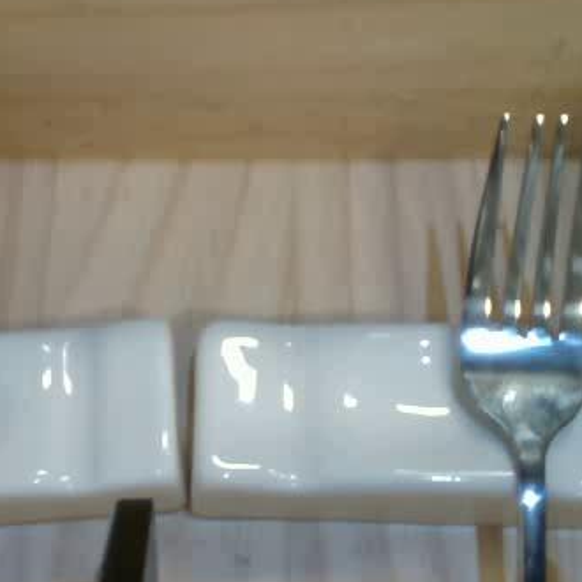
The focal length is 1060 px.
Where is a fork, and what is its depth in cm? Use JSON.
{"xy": [522, 367], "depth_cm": 23.0}
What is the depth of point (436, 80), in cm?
24.5
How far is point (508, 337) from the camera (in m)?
0.23
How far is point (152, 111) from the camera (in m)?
0.26
